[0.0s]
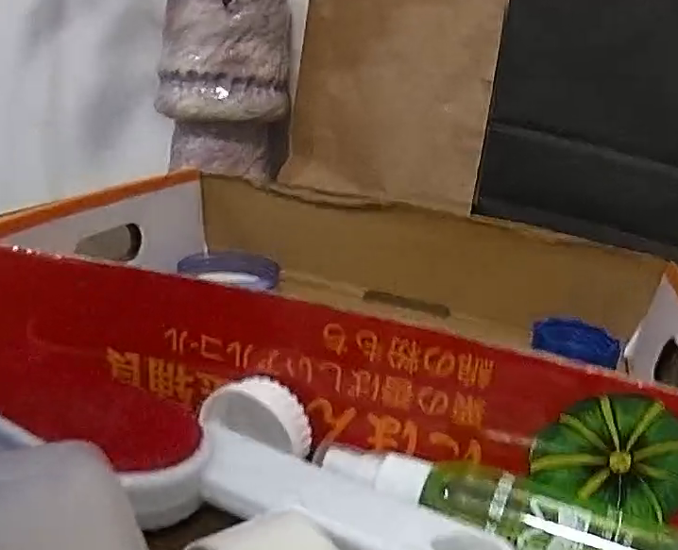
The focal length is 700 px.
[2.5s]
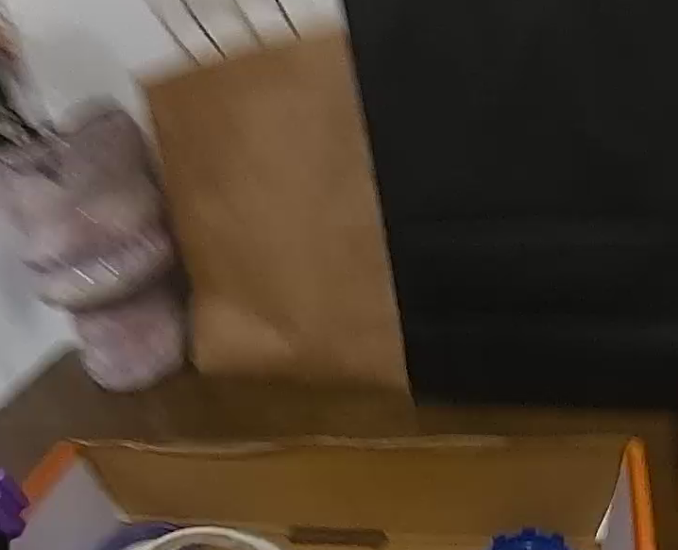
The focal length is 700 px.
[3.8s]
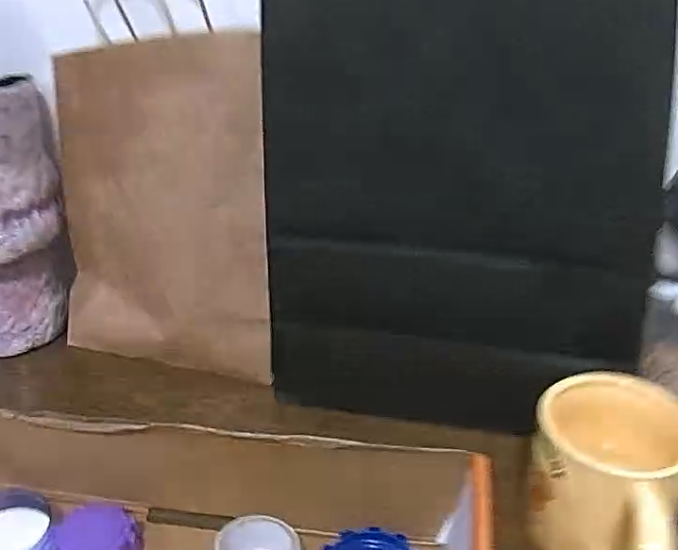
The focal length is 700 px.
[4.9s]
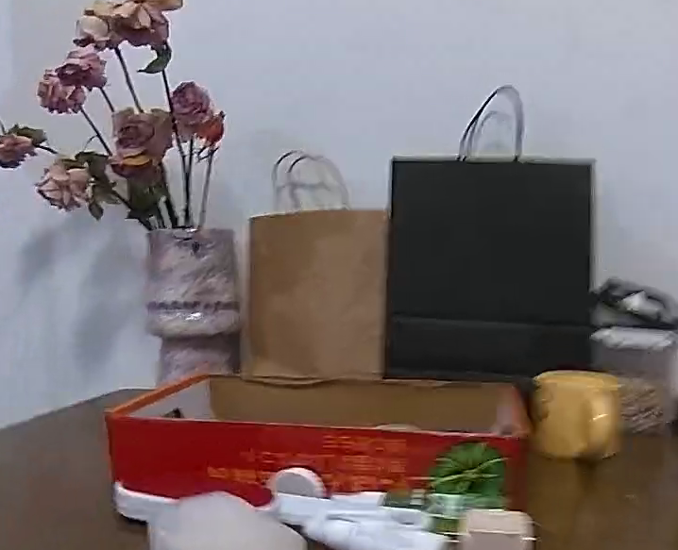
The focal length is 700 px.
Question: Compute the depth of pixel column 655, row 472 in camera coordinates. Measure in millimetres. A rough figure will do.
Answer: 629 mm

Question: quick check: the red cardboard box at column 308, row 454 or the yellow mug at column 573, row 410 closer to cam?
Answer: the red cardboard box

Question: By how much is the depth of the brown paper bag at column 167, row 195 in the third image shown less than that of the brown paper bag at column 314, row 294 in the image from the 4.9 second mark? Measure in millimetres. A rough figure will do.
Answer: 413 mm

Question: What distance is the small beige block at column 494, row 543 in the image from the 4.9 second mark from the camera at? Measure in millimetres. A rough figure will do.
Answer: 399 mm

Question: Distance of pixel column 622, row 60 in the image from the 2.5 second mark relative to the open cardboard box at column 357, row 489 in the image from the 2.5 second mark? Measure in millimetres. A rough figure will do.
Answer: 280 mm

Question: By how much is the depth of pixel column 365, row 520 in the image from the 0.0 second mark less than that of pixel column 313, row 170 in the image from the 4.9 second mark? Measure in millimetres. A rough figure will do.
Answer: 811 mm

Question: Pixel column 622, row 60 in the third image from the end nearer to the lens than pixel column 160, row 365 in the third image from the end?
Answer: yes

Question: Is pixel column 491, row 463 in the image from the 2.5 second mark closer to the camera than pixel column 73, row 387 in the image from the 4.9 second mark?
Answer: yes

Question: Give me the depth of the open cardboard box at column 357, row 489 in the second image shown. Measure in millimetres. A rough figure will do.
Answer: 371 mm

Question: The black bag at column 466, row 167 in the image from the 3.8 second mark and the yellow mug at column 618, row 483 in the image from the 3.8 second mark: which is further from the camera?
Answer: the black bag

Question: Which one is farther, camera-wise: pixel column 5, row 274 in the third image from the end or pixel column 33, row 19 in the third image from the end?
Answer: pixel column 5, row 274 in the third image from the end

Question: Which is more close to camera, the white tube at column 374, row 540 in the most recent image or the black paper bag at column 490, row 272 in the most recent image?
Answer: the white tube

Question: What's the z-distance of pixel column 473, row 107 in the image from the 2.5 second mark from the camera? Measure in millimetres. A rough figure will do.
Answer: 401 mm

